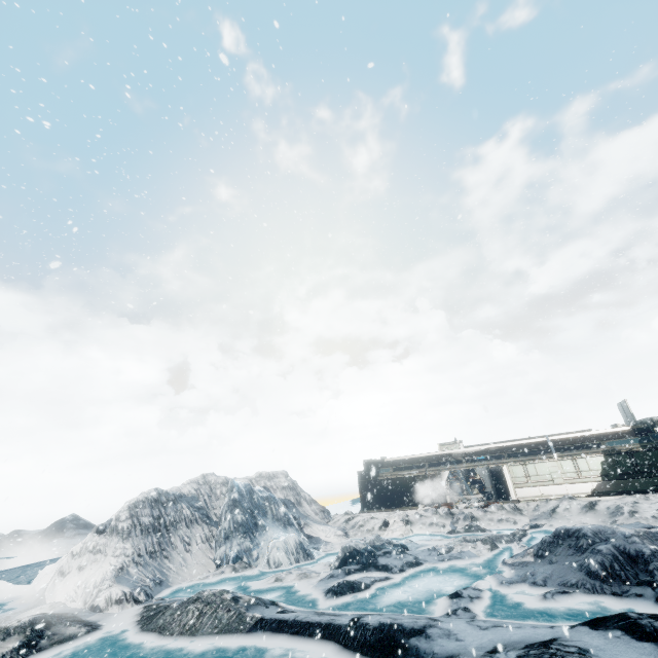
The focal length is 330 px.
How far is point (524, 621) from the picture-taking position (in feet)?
33.8

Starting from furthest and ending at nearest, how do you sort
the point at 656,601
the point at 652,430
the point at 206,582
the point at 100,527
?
the point at 652,430, the point at 100,527, the point at 206,582, the point at 656,601

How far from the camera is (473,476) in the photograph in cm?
3669

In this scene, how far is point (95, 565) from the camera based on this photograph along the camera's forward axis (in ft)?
59.7

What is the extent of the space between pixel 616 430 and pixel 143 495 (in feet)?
124

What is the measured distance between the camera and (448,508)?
1056 inches

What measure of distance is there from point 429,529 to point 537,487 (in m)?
9.95

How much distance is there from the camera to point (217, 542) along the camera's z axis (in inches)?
899

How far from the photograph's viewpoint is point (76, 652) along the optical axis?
11.9 m

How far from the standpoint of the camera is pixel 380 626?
9867 millimetres

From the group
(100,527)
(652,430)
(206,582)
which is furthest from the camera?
(652,430)

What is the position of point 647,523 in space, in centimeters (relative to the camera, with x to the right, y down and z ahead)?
(1827, 1119, 1889)

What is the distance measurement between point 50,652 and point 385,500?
26319 millimetres

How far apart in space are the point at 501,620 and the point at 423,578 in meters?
5.96

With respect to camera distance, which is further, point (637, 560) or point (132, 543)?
point (132, 543)

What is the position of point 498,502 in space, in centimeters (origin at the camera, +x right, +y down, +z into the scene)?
(1397, 1431, 2717)

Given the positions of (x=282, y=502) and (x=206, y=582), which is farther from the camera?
(x=282, y=502)

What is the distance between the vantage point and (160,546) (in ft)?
67.8

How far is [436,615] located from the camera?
11.2 m

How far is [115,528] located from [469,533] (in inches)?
900

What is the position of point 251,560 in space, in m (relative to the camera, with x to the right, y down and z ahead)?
(-4.89, 14.61, 20.73)

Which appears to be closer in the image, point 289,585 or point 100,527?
point 289,585

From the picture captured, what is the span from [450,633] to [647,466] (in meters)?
25.0
